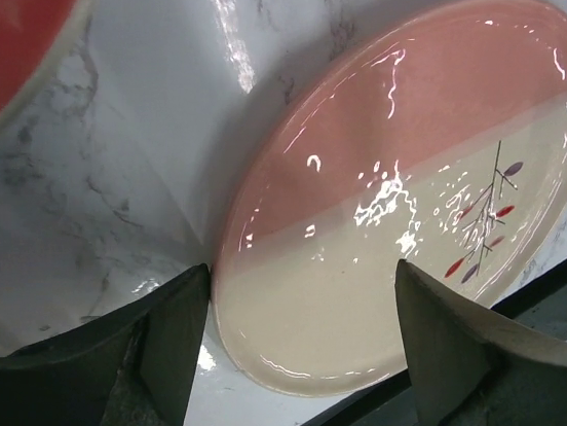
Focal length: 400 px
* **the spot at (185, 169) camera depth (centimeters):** 13.3
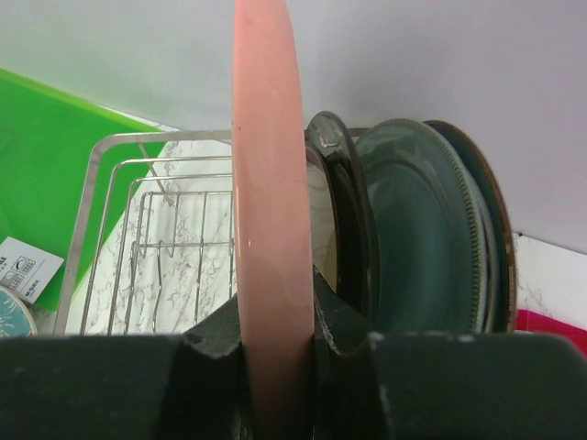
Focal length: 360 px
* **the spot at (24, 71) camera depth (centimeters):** 47.0
